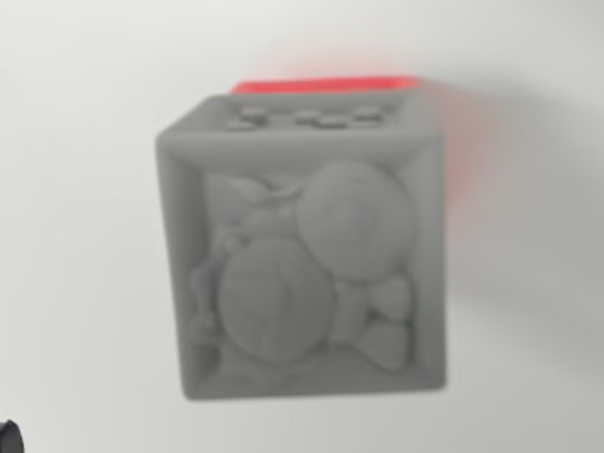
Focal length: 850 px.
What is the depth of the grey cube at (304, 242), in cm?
16.5
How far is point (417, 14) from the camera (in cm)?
25.7
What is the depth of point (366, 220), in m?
0.166
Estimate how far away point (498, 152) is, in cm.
26.8
